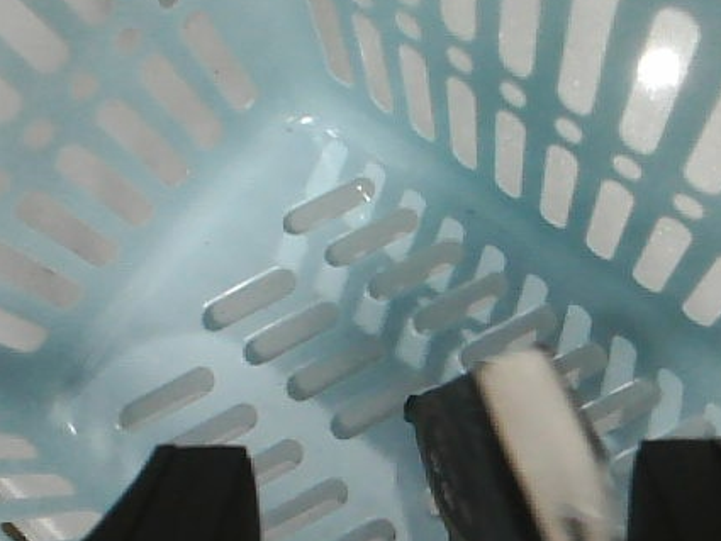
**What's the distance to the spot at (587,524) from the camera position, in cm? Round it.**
~17 centimeters

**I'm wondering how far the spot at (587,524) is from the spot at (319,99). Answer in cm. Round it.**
~20 centimeters

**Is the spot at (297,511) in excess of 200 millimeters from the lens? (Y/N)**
Y

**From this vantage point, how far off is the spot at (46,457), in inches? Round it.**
~12 inches

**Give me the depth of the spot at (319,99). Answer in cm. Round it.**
~33 centimeters

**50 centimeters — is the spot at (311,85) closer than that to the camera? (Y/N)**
Y

